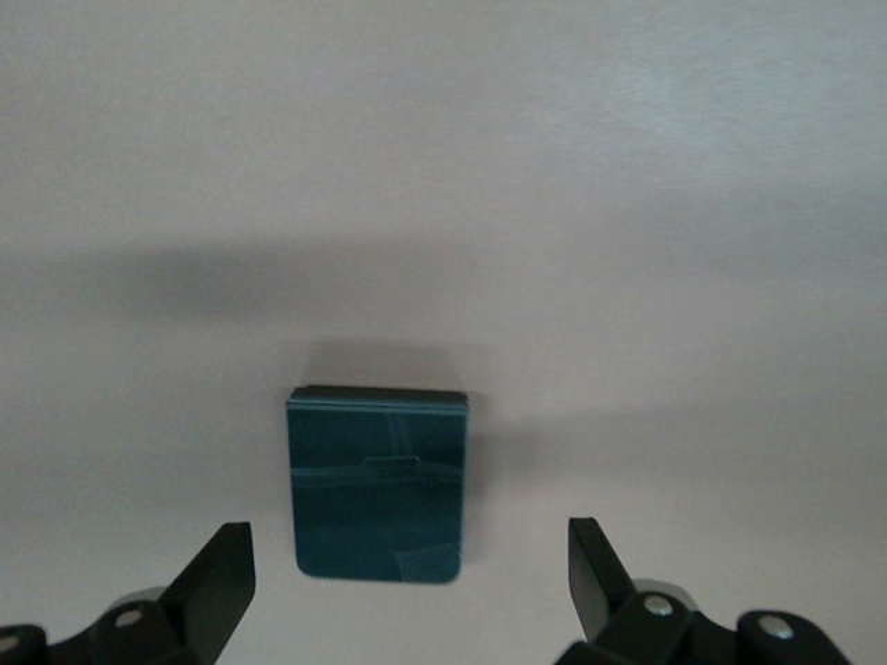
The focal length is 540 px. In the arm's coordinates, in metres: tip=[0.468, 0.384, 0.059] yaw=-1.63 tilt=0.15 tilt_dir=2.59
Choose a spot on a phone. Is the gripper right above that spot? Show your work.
Phone: pixel (379, 486)
Where the gripper would land: (426, 457)
Offset right in the image ≈ -0.019 m
Offset up in the image ≈ -0.013 m
Image right, in the arm's axes = (cos(yaw), sin(yaw)) = (cos(-1.63), sin(-1.63)) = (-0.059, -0.998)
Image up, in the arm's axes = (-sin(yaw), cos(yaw)) = (0.998, -0.059)
Move = offset right · image right + offset up · image up = -0.019 · (-0.059, -0.998) + (-0.013) · (0.998, -0.059) = (-0.012, 0.020) m
Goal = tip + move = (0.468, 0.384) + (-0.012, 0.020) = (0.456, 0.404) m
Distance to move = √((-0.012)² + 0.020²) = 0.023 m
Lined up (within 0.02 m)? 0.023 ≥ 0.02, so no
